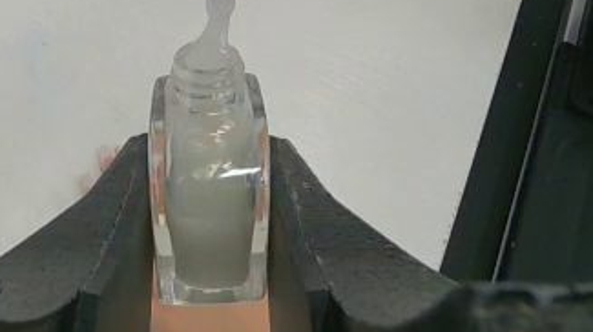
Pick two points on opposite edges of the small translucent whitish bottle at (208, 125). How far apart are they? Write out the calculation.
Physical size: about 2.0 cm
Opposite edges: (150, 127), (265, 124)
Size in the image = sqrt((265 - 150)^2 + (127 - 124)^2) = 115 px
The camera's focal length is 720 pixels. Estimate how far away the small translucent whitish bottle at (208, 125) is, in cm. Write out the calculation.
Distance from the camera = focal length * physical size / size in the image = 720 * 2.0 / 115 = 12.5 cm
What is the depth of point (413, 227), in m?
0.456
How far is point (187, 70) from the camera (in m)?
0.122
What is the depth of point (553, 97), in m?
0.517
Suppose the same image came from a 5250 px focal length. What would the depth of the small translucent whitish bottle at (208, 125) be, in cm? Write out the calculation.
Distance from the camera = focal length * physical size / size in the image = 5250 * 2.0 / 115 = 91.3 cm
